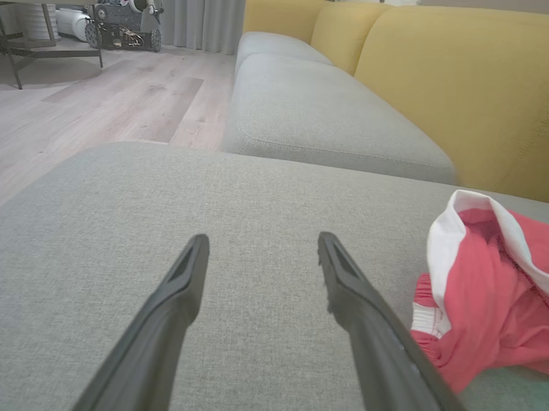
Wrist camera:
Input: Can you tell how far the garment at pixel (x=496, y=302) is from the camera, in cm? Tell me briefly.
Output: From the viewpoint of this photo, the garment at pixel (x=496, y=302) is 18.3 cm away.
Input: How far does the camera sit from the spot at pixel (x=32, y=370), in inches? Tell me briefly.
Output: The distance between the lens and the spot at pixel (x=32, y=370) is 6.1 in.
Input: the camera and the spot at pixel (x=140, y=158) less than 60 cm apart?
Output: yes
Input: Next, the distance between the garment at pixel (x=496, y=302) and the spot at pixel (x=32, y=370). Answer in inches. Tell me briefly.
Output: distance from the garment at pixel (x=496, y=302) to the spot at pixel (x=32, y=370) is roughly 11.7 in
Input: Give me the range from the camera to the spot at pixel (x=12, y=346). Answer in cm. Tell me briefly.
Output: The spot at pixel (x=12, y=346) lies at roughly 16.2 cm from the camera.
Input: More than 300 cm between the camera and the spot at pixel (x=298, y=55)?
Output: no
